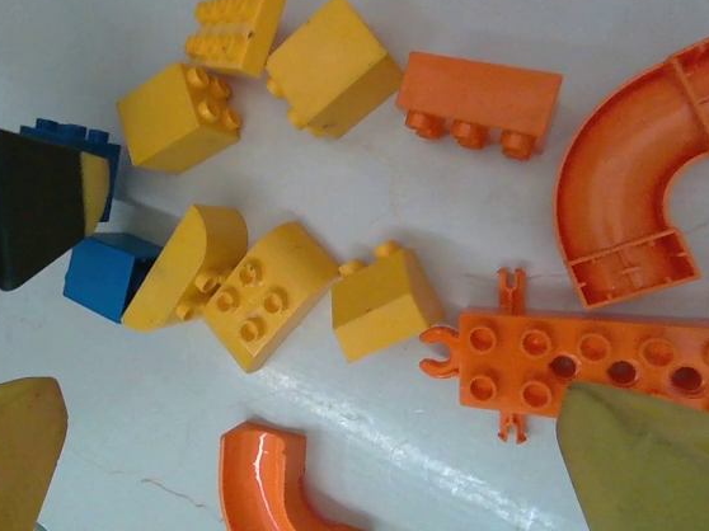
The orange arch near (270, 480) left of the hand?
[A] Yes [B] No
[A] Yes
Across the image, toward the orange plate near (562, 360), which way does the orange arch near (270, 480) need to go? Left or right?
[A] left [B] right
[B] right
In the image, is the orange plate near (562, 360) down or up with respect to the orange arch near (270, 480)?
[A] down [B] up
[B] up
